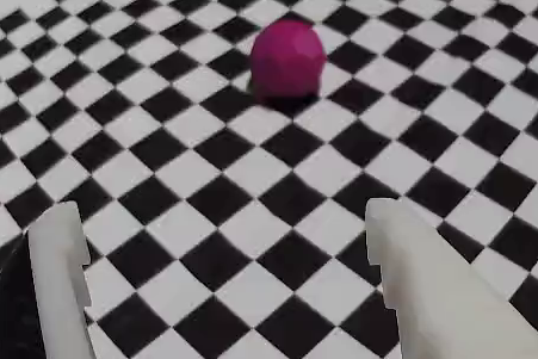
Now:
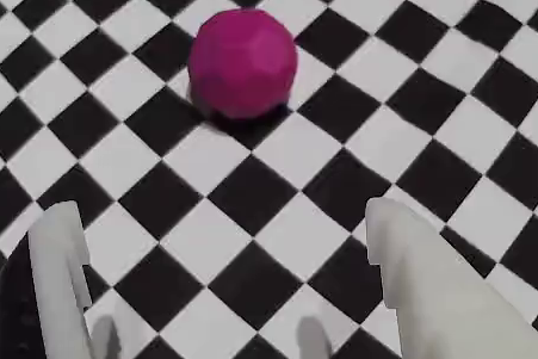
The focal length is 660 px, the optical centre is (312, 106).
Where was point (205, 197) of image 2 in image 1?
[258, 146]
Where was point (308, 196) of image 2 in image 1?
[333, 146]
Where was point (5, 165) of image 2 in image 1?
[101, 129]
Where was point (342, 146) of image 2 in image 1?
[357, 117]
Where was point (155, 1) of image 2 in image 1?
[222, 35]
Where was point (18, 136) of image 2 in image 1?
[114, 111]
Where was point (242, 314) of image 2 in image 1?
[282, 216]
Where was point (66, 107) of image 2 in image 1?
[153, 95]
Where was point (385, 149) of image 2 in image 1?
[388, 120]
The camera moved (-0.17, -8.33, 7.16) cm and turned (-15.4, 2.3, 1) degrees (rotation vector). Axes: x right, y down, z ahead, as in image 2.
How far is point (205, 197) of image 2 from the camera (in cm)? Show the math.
In image 1: (258, 146)
Lens distortion: small
Without the rotation = (258, 146) rotated by (15.4, -2.3, -1) degrees = (229, -32)
Parallax in y = -32 - 197 = -229 px
Pixels from centre = -32 - 106 = -138 px
Depth = (focal length · move down - pixels from centre · move ahead) / parallax = (660 · (-8.33) - (-138) · 7.16) / (-229) = (-5497.8 - (-988.08)) / (-229) = -4509.72 / (-229) = 19.7 cm
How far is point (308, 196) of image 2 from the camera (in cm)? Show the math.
In image 1: (333, 146)
Lens distortion: small
Without the rotation = (333, 146) rotated by (15.4, -2.3, -1) degrees = (306, -34)
Parallax in y = -34 - 196 = -230 px
Pixels from centre = -34 - 106 = -140 px
Depth = (focal length · move down - pixels from centre · move ahead) / parallax = (660 · (-8.33) - (-140) · 7.16) / (-230) = (-5497.8 - (-1002.4)) / (-230) = -4495.4 / (-230) = 19.5 cm
